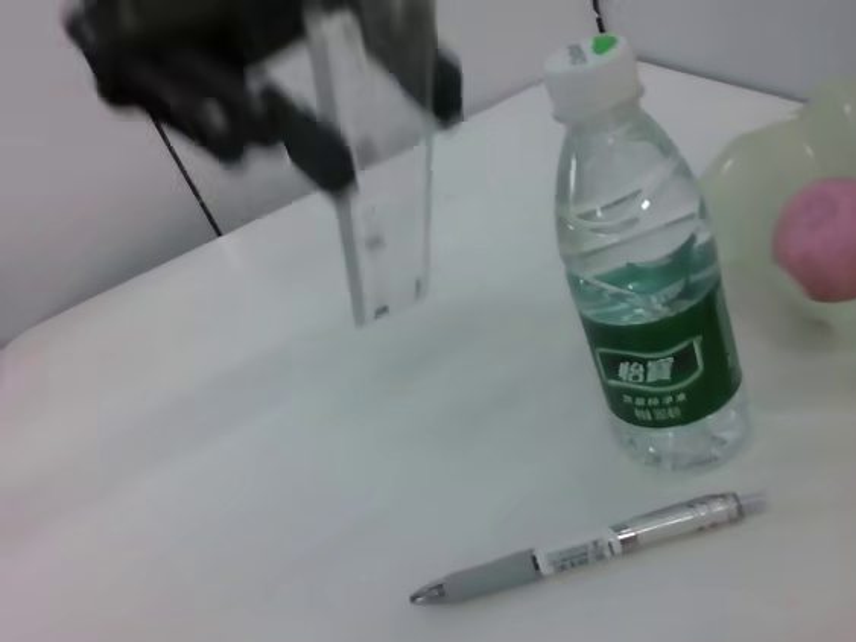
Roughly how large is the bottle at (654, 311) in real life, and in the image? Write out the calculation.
Actual span ≈ 18.1 cm
Edge pixels: (584, 42), (694, 466)
Span in the image = √((694 − 584)² + (466 − 42)²) = 438 px
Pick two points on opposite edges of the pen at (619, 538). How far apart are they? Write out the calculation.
Actual span ≈ 14.9 cm
Edge pixels: (411, 602), (762, 496)
Span in the image = √((762 − 411)² + (602 − 496)²) = 367 px
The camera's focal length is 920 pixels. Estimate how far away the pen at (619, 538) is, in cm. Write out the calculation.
Depth = focal length × actual span ÷ span in the image = 920 × 14.9 ÷ 367 = 37.4 cm
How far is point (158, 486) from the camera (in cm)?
51.8
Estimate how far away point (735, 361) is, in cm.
38.3
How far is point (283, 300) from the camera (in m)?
0.663
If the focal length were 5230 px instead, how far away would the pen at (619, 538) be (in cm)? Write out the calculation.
Depth = focal length × actual span ÷ span in the image = 5230 × 14.9 ÷ 367 = 212.3 cm
